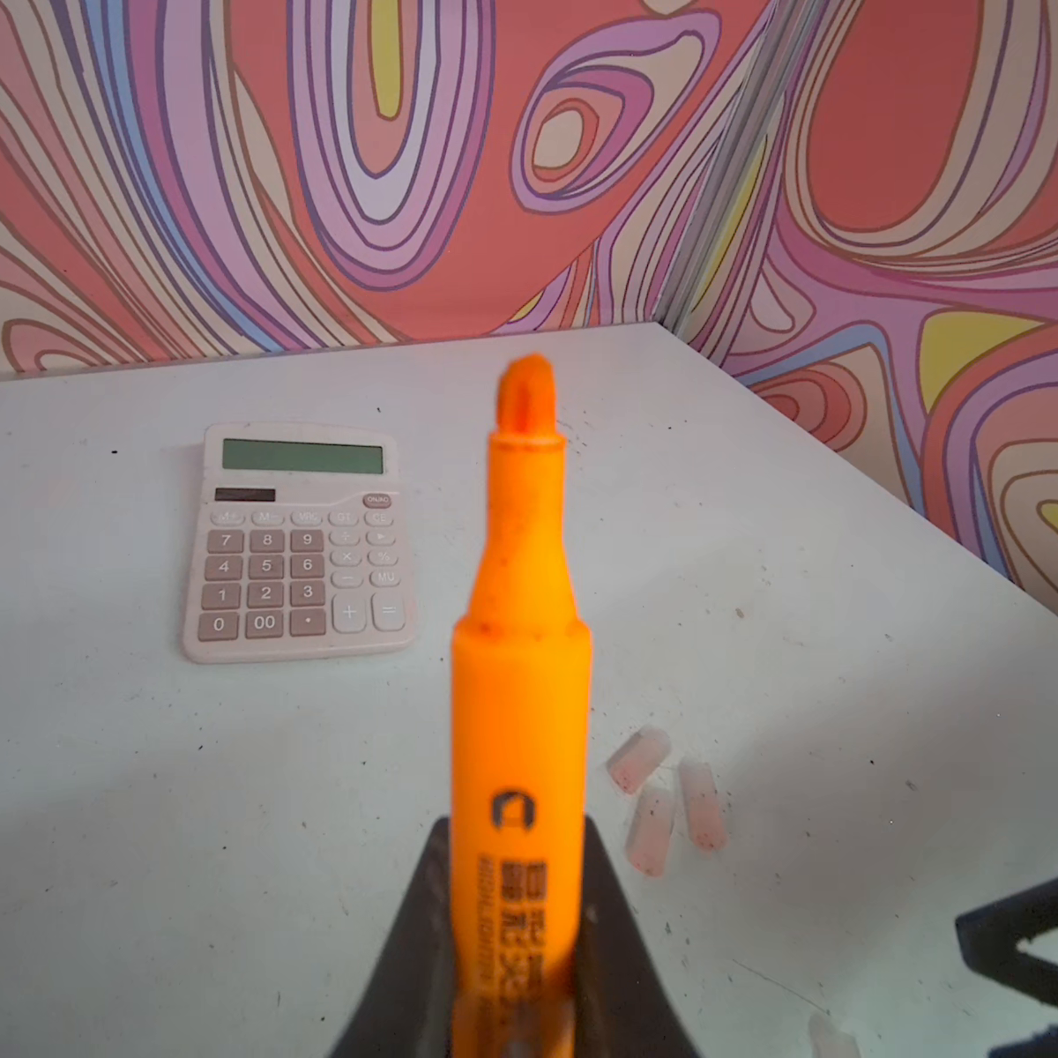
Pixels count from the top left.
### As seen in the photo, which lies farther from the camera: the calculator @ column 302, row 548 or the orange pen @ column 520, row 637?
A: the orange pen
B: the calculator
B

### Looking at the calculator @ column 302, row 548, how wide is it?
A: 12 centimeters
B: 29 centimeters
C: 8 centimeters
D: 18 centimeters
A

